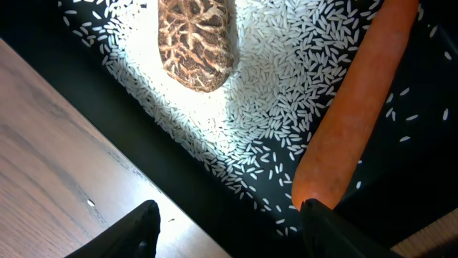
Projected onto the approach axis, the distance from the fingertips to the carrot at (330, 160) comes to 4.0 centimetres.
To bring the tool in line with the carrot, nudge it right.
